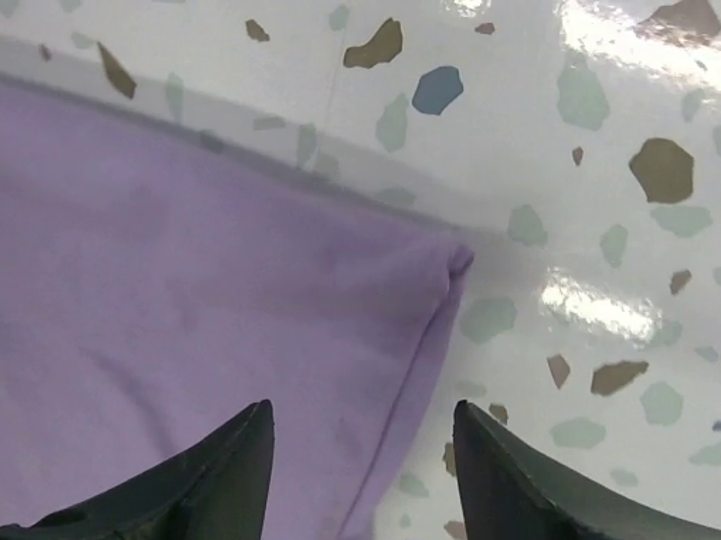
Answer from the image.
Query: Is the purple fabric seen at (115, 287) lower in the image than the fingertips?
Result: no
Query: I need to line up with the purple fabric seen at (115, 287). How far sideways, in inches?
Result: left 3.4 inches
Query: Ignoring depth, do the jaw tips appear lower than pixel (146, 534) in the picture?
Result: no
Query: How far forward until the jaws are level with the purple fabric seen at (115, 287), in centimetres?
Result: approx. 5.9 centimetres
